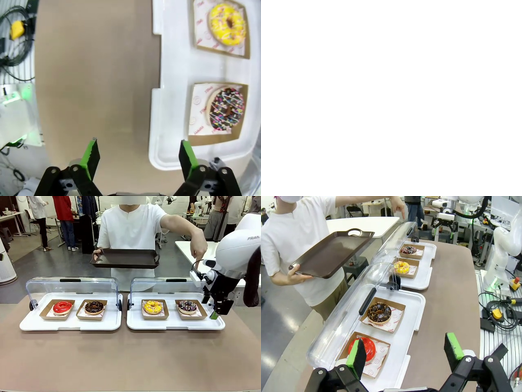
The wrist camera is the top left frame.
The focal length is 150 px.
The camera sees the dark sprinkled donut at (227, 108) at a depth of 253 millimeters.
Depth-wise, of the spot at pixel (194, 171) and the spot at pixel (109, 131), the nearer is the spot at pixel (194, 171).
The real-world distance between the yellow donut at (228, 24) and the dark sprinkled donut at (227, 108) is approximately 172 millimeters.
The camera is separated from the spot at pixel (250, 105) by 290 millimeters.
